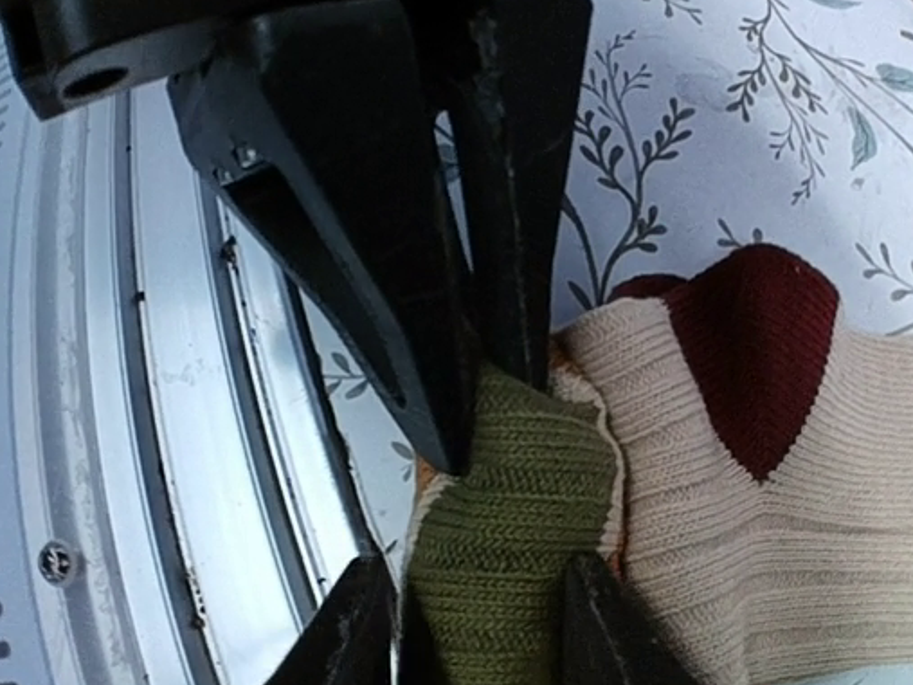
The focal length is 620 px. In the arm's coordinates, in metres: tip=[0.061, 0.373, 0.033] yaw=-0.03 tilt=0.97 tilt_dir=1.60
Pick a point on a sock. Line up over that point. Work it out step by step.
Sock: pixel (834, 480)
Going straight down, the gripper lands at: (484, 580)
Offset right in the image ~ 0.075 m
Offset up in the image ~ 0.011 m
Image right, in the arm's axes = (cos(yaw), sin(yaw)) = (cos(-0.03), sin(-0.03)) = (1.000, -0.030)
Image up, in the arm's axes = (-sin(yaw), cos(yaw)) = (0.030, 1.000)
Move = offset right * image right + offset up * image up = 0.075 * (1.000, -0.030) + 0.011 * (0.030, 1.000) = (0.075, 0.009) m
Goal = tip + move = (0.061, 0.373) + (0.075, 0.009) = (0.136, 0.382) m
Distance to move = sqrt(0.075**2 + 0.009**2) = 0.076 m
Lined up to begin with (within 0.02 m)? 0.076 >= 0.02, so no
